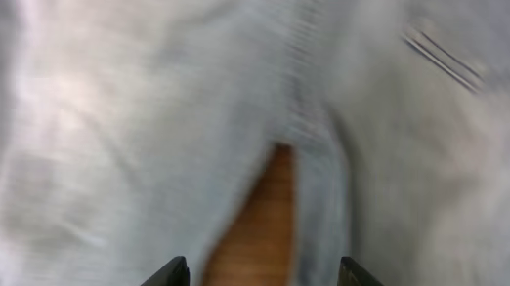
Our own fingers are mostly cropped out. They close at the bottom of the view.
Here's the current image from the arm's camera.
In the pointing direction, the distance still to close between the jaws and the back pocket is 15.4 centimetres.
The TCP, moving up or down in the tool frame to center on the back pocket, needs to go 5.8 centimetres up.
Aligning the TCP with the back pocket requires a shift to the right.
